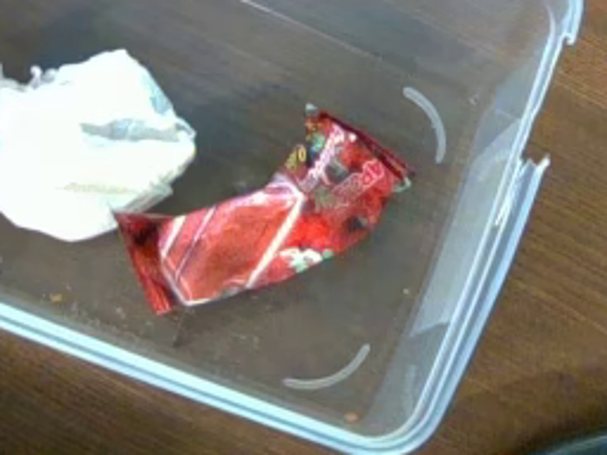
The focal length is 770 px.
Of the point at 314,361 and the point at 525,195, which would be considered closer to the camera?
the point at 525,195

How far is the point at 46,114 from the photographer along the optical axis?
31.2cm

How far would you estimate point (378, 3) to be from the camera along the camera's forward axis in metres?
0.340

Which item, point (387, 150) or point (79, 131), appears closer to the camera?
point (79, 131)

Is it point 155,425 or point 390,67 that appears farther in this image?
point 390,67

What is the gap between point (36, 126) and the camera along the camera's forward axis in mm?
311

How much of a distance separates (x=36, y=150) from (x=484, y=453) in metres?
0.216

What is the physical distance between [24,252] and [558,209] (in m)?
0.233

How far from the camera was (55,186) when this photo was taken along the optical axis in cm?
30.9

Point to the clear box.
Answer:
(468, 200)

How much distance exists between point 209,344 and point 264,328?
0.91 inches

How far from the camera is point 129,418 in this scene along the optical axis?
12.57 inches

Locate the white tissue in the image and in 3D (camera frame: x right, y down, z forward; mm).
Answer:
[60,138], at (-90, -33, 310)

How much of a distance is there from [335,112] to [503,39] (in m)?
0.084

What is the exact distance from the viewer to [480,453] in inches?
12.48

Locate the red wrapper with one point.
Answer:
[264, 221]

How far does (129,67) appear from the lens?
12.68 inches

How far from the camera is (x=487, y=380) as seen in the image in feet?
1.070

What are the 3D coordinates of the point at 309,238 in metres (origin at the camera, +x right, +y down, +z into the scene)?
(0.003, 0.004, 0.297)

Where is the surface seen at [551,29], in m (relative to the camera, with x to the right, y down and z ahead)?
(0.087, -0.070, 0.266)
